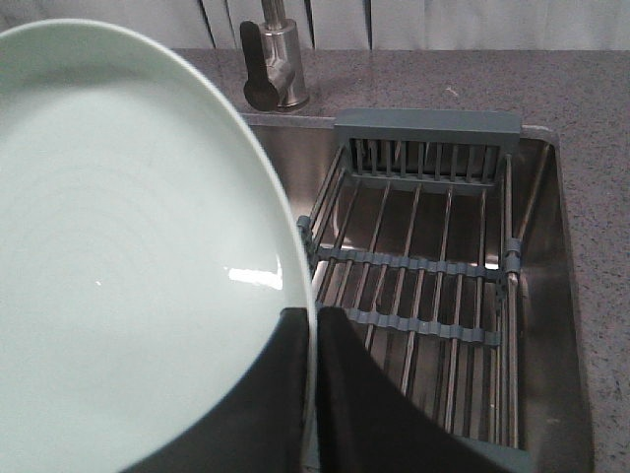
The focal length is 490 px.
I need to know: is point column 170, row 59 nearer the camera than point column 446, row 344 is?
yes

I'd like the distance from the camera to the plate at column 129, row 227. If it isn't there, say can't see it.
16.8 cm

